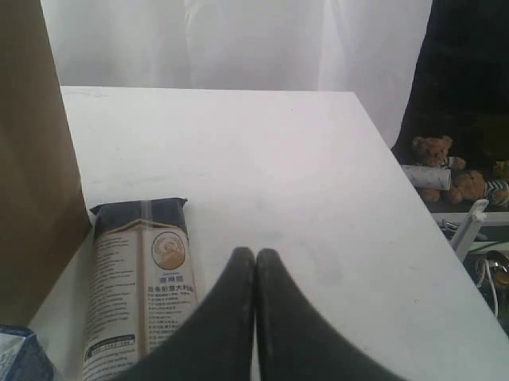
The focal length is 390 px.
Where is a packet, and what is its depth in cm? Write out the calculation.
Location: (135, 286)
Endpoints: (90, 287), (195, 292)
Size in the image = sqrt((195 - 90)^2 + (292 - 287)^2) = 105 px
Actual size ≈ 9.0 cm
Distance = focal length * actual size / size in the image = 390 * 9.0 / 105 = 33.4 cm
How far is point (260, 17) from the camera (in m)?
0.675
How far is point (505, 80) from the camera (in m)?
1.967
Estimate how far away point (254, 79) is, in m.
0.741
